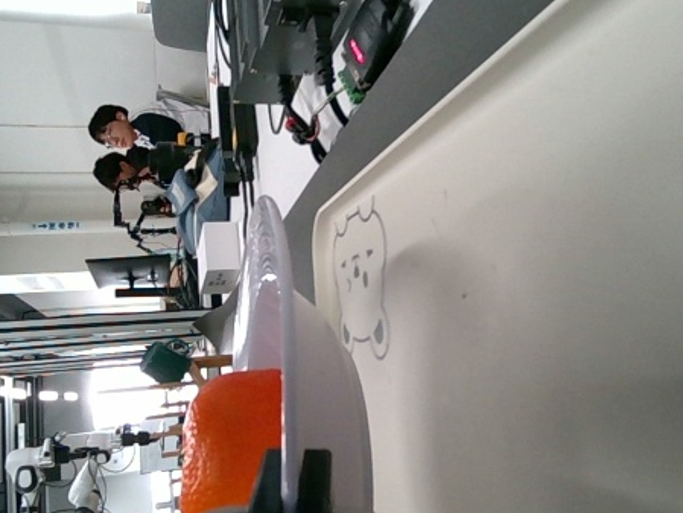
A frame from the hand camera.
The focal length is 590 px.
* **the surface at x=393, y=350 depth:** 338 mm.
* **depth of the plate located at x=323, y=375:** 172 mm.
* **estimated depth of the orange:** 180 mm.
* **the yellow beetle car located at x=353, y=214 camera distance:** Yellow beetle car not visible.
* **tray pixel:** x=594, y=267
* **the surface at x=323, y=430 depth value:** 161 mm.
